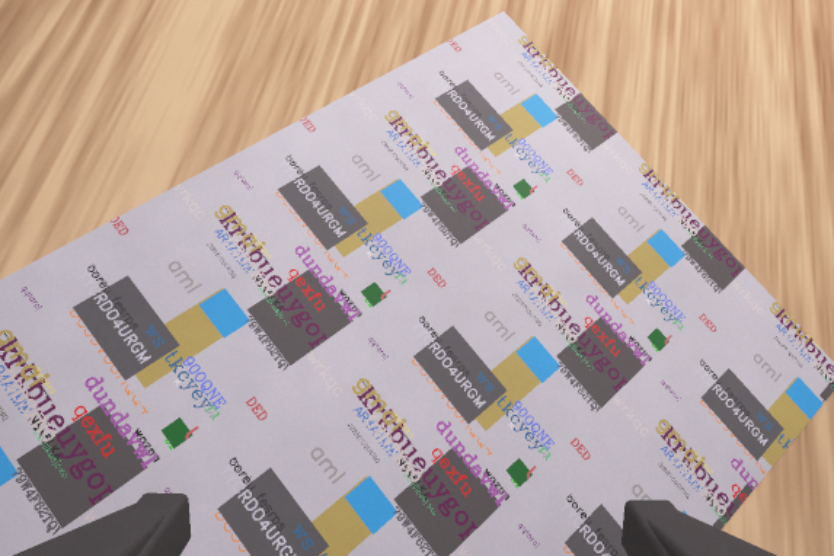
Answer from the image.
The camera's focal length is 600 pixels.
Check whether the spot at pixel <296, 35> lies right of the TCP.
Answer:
no
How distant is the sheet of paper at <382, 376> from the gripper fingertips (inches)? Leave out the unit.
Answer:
3.7
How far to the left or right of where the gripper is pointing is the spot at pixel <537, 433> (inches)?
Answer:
1.8 to the right
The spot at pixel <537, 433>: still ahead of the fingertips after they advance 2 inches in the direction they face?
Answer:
yes
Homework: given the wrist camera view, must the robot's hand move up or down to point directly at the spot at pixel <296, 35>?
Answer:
up
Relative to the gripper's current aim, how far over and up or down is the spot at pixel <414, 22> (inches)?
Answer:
0.1 to the right; 5.0 up
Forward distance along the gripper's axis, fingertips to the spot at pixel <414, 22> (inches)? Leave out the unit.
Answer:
7.0
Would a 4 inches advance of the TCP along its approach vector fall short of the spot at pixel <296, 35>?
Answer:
yes
